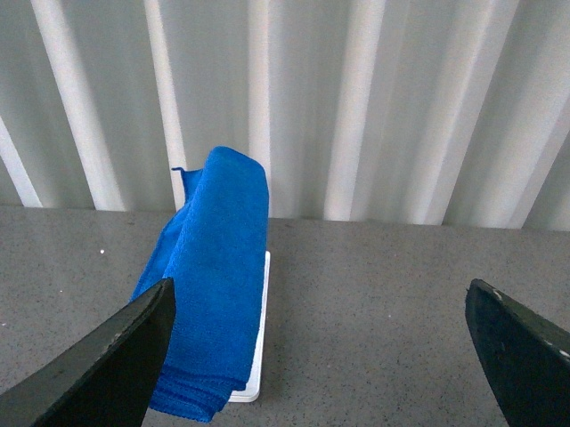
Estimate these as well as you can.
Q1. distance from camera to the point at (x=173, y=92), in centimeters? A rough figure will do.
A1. That's 53 centimeters.

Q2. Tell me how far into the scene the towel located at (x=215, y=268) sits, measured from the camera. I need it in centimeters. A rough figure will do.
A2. Somewhere near 31 centimeters.

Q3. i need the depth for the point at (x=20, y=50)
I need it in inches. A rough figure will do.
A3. I'd say 22 inches.

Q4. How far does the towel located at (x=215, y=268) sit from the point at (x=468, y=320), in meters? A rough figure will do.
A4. About 0.24 meters.

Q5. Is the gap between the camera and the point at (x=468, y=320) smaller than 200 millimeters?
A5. yes

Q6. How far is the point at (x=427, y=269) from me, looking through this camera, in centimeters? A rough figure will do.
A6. Maybe 57 centimeters.

